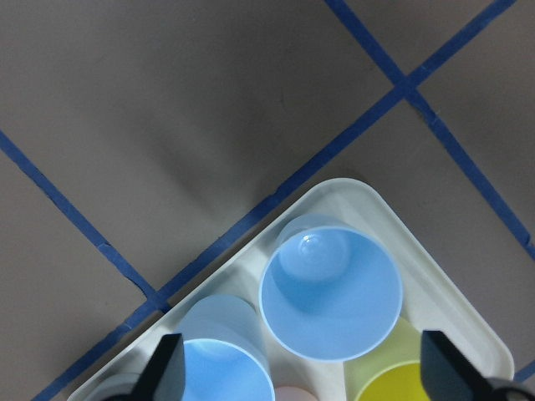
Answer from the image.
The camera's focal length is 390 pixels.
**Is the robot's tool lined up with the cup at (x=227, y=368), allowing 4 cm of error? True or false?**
False.

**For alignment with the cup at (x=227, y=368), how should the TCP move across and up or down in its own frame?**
Left by 4.3 cm, then down by 7.2 cm.

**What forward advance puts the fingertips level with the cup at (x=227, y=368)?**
10.5 cm.

